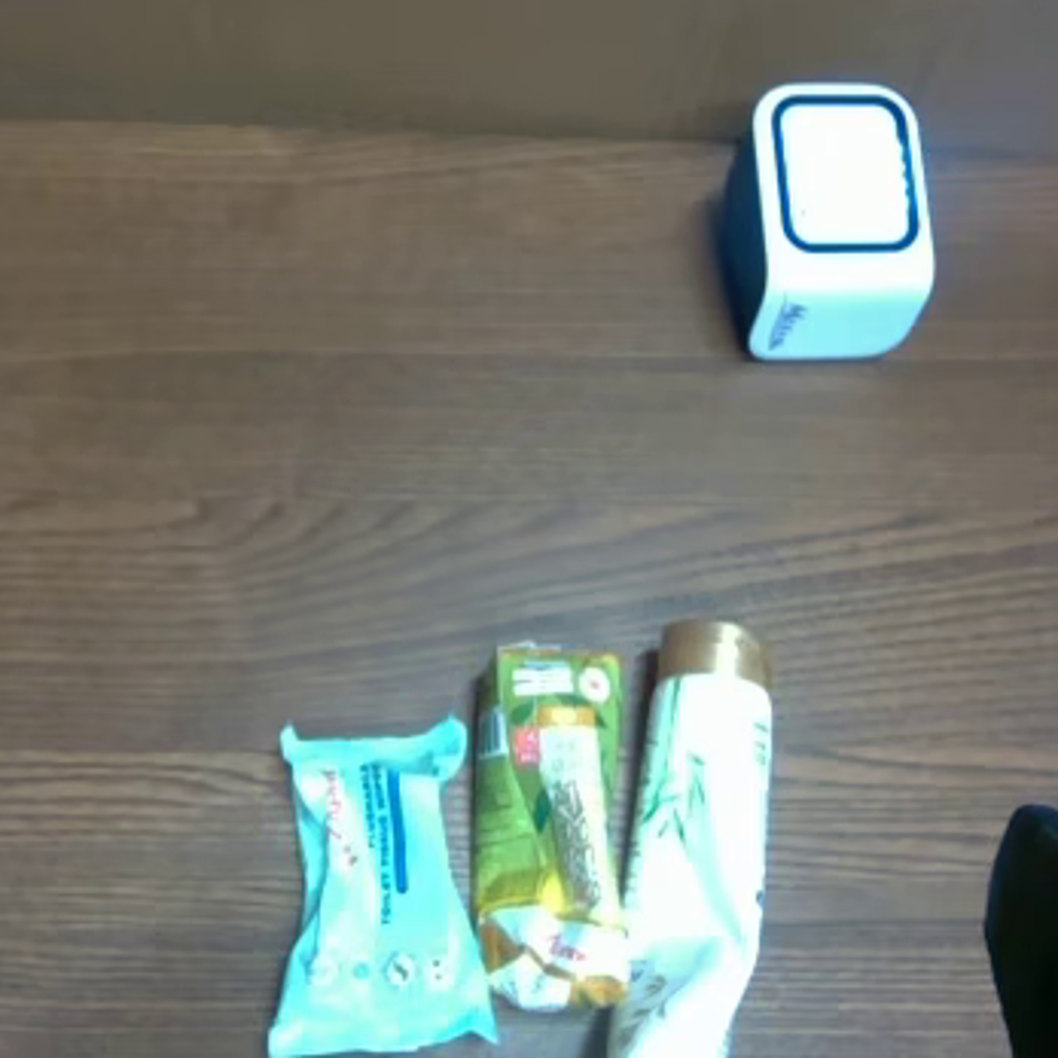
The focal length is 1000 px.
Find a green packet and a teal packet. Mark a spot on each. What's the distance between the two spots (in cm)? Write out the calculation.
Green packet: at (553, 693), depth ≈ 39.8 cm
Teal packet: at (382, 995), depth ≈ 36.6 cm
Gap in the image plane ≈ 12.5 cm
Depth gap = 39.8 - 36.6 = 3.2 cm
Distance = √(gap in the image plane² + depth gap²) = √(12.5² + 3.2²) = 12.9 cm
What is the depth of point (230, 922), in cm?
39.7
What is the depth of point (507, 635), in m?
0.458
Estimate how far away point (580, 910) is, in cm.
36.8
